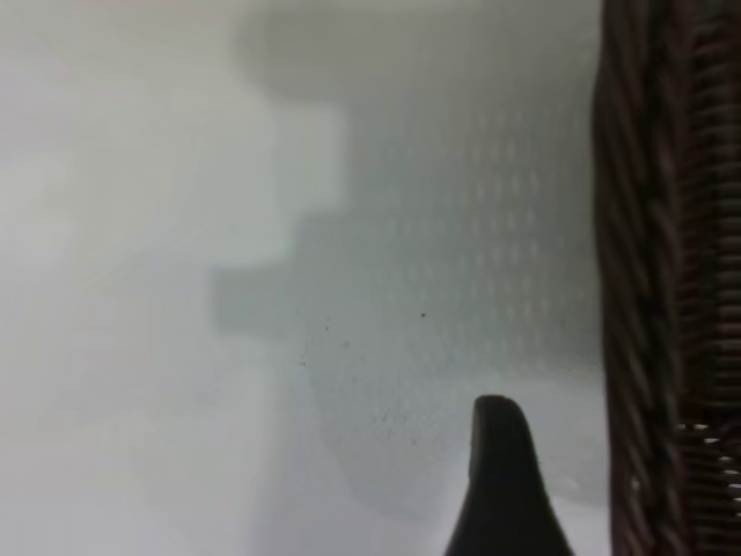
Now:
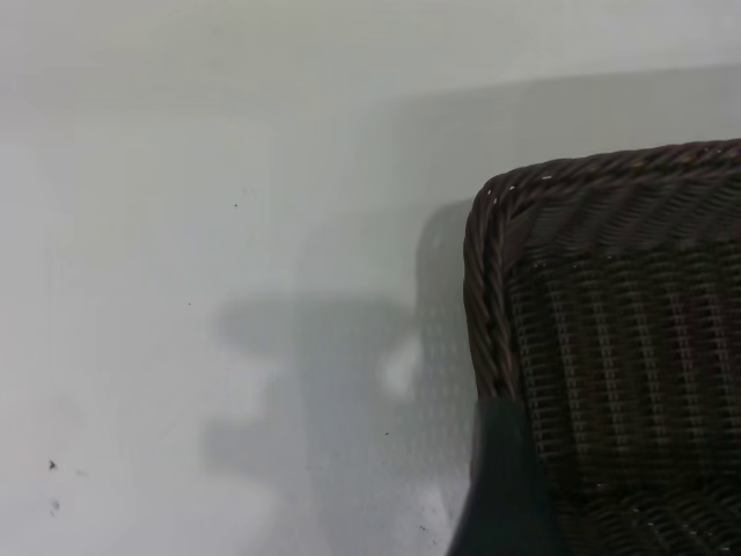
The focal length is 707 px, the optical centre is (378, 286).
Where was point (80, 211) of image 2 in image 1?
out of view
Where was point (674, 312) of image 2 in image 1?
out of view
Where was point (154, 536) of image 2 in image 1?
[93, 450]
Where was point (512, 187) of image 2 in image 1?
out of view
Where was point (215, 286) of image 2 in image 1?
[140, 80]
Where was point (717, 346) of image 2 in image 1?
out of view
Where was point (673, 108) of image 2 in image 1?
out of view
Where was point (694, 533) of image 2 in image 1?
on the gripper
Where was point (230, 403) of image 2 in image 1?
[183, 268]
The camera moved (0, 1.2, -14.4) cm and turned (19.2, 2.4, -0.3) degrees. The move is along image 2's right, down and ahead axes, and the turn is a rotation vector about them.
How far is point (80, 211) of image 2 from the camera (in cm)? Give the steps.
Match in image 1: out of view, so can't triangulate
Depth by eye: about 38.4 cm
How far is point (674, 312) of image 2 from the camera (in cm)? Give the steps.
Match in image 1: out of view, so can't triangulate
Depth by eye: about 38.6 cm
